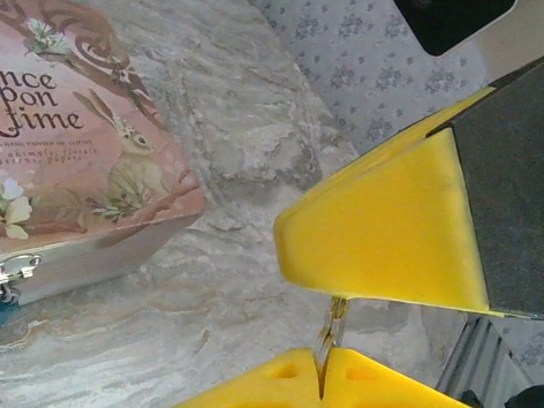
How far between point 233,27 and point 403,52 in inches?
11.09

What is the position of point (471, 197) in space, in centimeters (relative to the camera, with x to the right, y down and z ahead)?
(3.7, -0.1, 8.0)

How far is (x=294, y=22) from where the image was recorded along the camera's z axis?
2.748ft

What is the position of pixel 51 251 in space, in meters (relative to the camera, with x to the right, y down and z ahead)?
(-0.103, 0.023, 0.222)

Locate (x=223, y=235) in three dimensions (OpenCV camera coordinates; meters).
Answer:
(-0.045, 0.029, 0.425)

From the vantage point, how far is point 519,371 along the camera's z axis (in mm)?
703

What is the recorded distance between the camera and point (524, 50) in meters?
0.132

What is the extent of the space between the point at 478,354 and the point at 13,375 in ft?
1.980

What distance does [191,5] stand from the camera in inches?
25.14

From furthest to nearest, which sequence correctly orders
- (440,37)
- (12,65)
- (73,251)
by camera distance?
(12,65)
(73,251)
(440,37)

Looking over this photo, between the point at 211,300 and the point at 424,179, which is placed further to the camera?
the point at 211,300

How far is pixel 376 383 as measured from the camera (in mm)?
74

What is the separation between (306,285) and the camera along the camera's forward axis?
0.093m

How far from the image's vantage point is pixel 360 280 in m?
0.087

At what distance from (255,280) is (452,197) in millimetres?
352

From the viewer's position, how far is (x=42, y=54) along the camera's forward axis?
282mm

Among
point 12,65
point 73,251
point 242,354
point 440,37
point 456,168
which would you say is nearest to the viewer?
point 456,168

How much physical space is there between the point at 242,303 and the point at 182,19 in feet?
1.293

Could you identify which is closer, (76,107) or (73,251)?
(73,251)

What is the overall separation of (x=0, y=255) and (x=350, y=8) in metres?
0.721

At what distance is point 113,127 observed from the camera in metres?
0.287

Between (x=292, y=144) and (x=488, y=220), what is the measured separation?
1.753ft

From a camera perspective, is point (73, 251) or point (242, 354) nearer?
point (73, 251)
